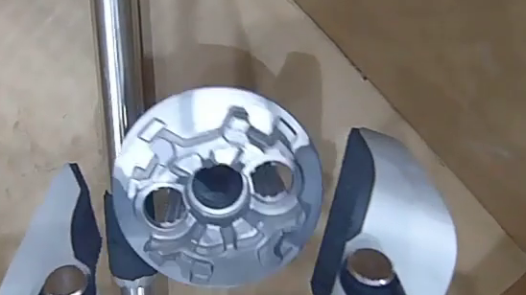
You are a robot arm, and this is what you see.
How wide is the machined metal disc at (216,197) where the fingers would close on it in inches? 2
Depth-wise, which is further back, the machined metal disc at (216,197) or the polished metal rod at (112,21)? polished metal rod
